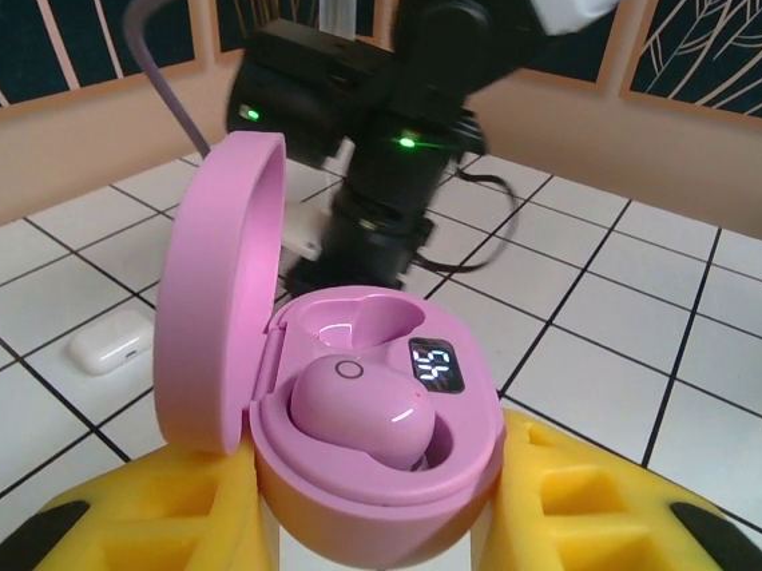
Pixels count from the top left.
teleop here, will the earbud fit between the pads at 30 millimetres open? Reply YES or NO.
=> YES
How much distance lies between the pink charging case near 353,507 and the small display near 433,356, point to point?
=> 34 millimetres
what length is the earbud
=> 21 millimetres
